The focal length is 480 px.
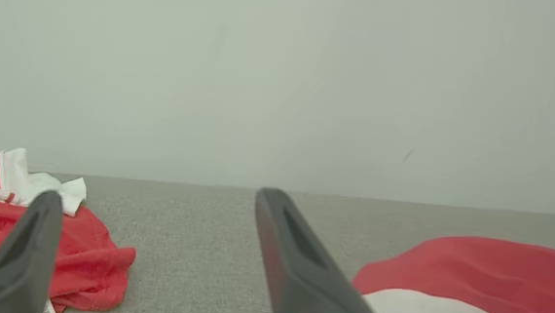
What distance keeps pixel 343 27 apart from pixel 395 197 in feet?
0.813

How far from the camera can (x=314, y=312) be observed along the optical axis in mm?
84

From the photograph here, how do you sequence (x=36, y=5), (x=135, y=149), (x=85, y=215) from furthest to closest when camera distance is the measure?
(x=135, y=149), (x=36, y=5), (x=85, y=215)

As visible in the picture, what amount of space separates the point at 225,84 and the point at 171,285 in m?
0.362

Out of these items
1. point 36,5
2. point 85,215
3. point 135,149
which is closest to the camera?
point 85,215

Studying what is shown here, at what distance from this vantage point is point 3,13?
1.838 ft

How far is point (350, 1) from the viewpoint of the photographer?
62.5 cm

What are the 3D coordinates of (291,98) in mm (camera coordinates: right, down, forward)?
(16, -75, 654)

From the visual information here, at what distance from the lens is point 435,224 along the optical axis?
490 mm

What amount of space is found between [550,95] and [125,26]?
0.548 metres

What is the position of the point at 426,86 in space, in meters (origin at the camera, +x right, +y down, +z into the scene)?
(0.183, -0.088, 0.676)

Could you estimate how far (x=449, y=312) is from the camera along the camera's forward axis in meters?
0.250

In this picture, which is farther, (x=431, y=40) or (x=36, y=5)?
(x=431, y=40)

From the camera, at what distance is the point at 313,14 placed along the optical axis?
0.623 m

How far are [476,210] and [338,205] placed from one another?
0.150 m

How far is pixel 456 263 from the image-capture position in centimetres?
29.1

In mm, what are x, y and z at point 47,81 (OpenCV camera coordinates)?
(-305, -104, 596)

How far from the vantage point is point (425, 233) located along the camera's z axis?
466mm

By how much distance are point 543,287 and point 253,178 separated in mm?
417

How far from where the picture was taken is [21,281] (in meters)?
0.075

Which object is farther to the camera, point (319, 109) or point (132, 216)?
point (319, 109)

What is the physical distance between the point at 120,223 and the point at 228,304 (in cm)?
13.5

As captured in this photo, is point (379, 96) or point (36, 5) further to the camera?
point (379, 96)
